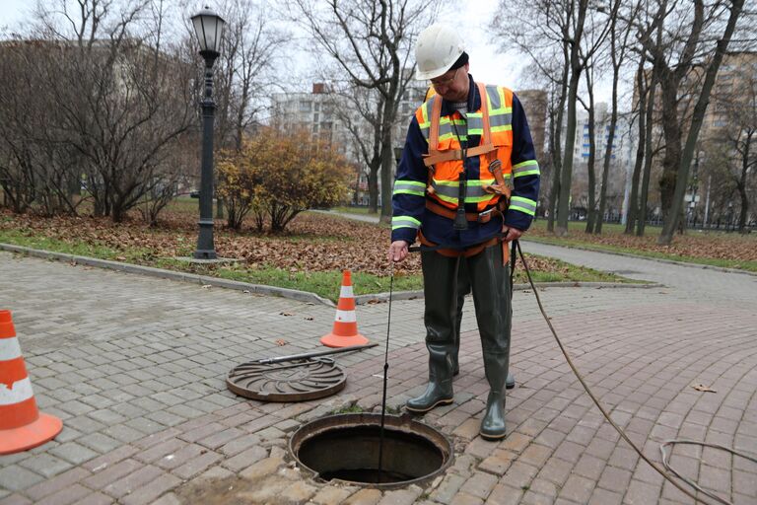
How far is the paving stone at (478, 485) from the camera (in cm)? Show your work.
Opposite edges: (460, 490), (497, 478)
Actual size ≈ 18.7 cm
Apparent size = √((497 - 460)² + (490 - 478)²) = 39 px
Focal length ≈ 540 px
Depth = focal length · actual size / apparent size = 540 · 18.7 / 39 = 258.9 cm
